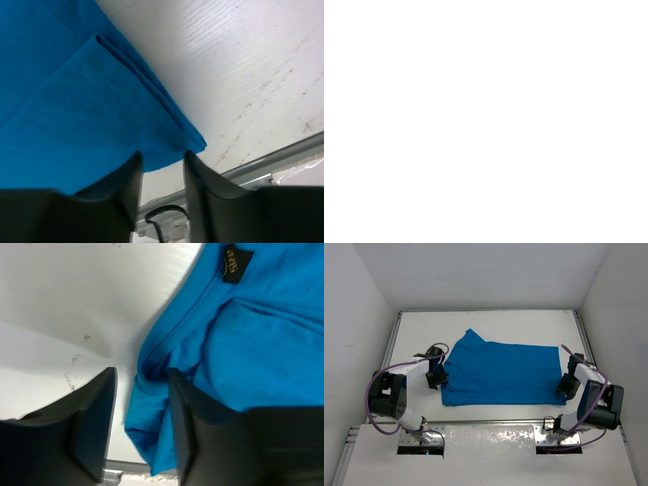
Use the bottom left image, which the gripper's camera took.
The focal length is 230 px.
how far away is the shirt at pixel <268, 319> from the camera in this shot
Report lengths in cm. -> approximately 13.2 centimetres
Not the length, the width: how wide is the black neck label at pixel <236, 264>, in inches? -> approximately 0.5 inches
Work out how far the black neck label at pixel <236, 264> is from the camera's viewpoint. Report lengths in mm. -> approximately 110 millimetres
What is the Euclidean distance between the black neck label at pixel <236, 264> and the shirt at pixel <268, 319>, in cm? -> approximately 4.2 centimetres
